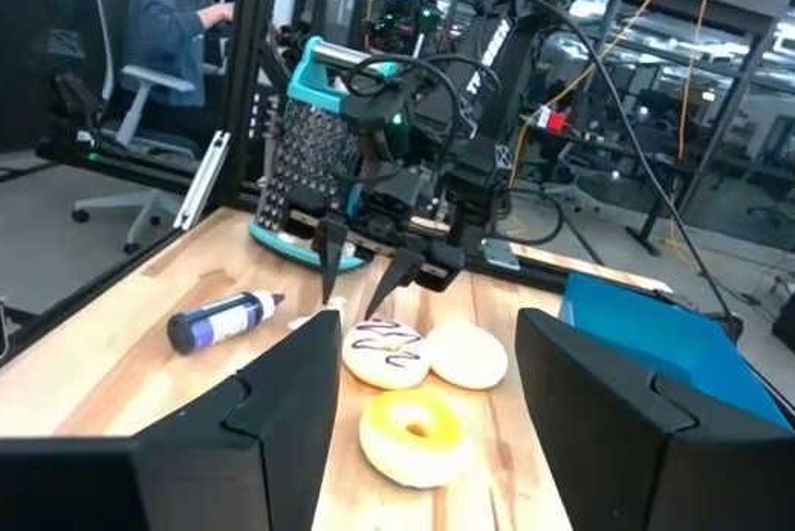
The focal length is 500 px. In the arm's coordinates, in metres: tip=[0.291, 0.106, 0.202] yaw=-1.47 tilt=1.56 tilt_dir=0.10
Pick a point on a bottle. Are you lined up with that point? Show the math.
Bottle: pixel (207, 325)
Where the gripper would land if lowered vertically: below the picture
Offset right in the picture ≈ -0.132 m
Offset up in the picture ≈ 0.262 m
Picture right, in the arm's axes = (cos(yaw), sin(yaw)) = (cos(-1.47), sin(-1.47)) = (0.101, -0.995)
Picture up, in the arm's axes = (-sin(yaw), cos(yaw)) = (0.995, 0.101)
Move = offset right × picture right + offset up × picture up = -0.132 × (0.101, -0.995) + 0.262 × (0.995, 0.101) = (0.247, 0.158) m
Goal = tip + move = (0.291, 0.106) + (0.247, 0.158) = (0.538, 0.264) m
Length of the move = √(0.247² + 0.158²) = 0.293 m
Lined up (within 0.02 m)? 0.293 ≥ 0.02, so no
